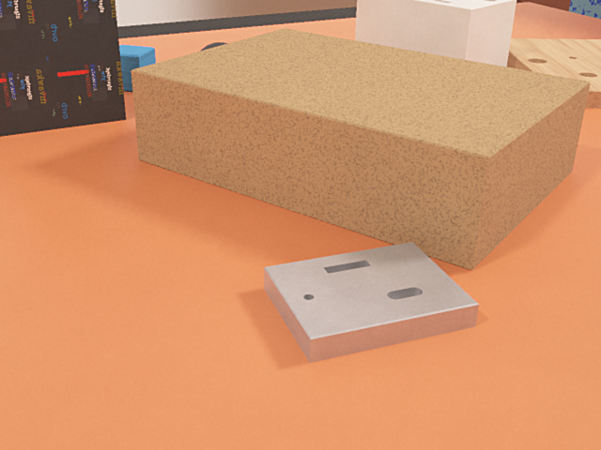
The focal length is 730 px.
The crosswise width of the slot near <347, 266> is 0.5 cm.
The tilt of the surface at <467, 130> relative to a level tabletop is 0°.
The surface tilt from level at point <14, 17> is 90°.
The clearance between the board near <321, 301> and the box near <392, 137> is 0.9 cm.
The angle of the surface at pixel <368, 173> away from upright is 0°.
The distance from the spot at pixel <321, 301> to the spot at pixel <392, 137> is 8.8 cm.
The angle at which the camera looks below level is 27°.
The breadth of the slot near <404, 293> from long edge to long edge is 0.6 cm.
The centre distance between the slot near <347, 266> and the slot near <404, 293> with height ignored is 3.0 cm.
